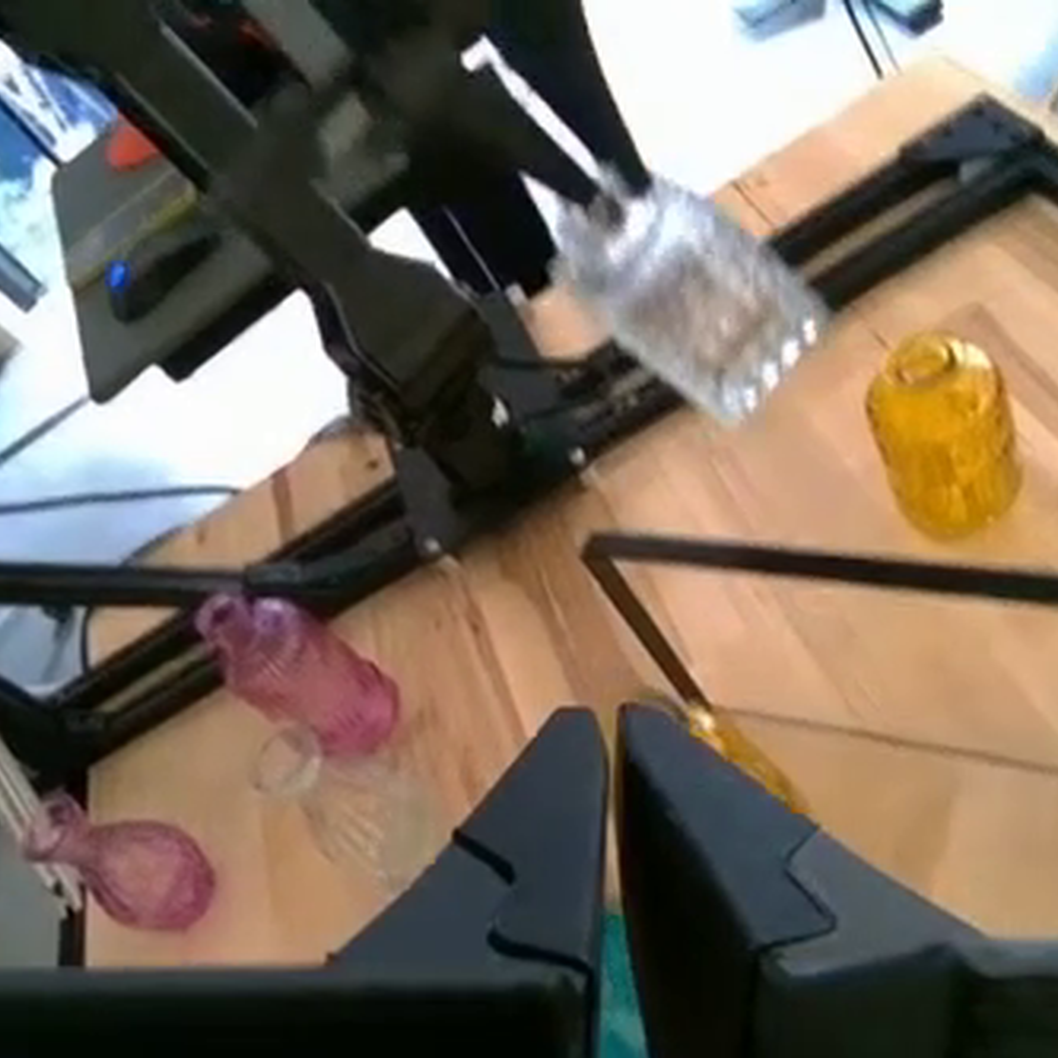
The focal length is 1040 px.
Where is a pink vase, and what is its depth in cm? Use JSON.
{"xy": [138, 859], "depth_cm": 57.4}
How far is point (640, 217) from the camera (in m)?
0.333
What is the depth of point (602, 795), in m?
0.082
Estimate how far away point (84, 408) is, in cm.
289.7
